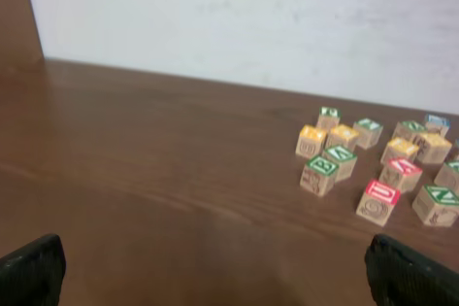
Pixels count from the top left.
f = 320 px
Which way, right or left, would I slide the gripper in a photo edit to move it away from the green block @ (x=319, y=164)? left
Does the left half of the photo contain less or more of the green block @ (x=319, y=164) than the right half? less
